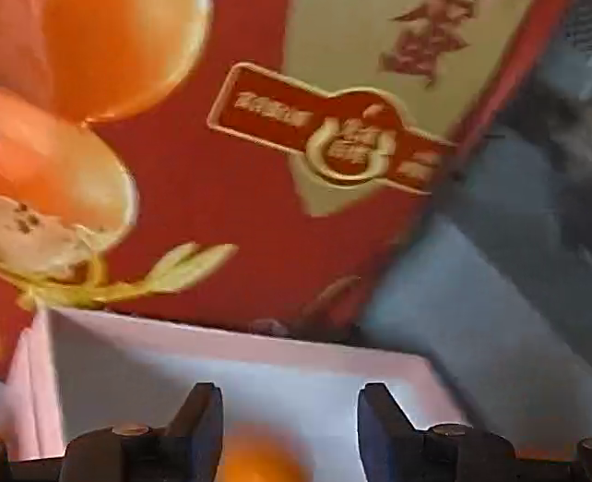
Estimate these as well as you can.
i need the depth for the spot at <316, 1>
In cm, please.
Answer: 22.6 cm
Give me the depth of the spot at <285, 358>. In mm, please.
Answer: 302 mm
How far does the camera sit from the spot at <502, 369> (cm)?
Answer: 32.9 cm
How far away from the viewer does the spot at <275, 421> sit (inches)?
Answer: 12.7 in
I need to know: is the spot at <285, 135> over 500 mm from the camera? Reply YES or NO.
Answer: NO
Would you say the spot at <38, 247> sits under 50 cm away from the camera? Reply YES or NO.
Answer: YES
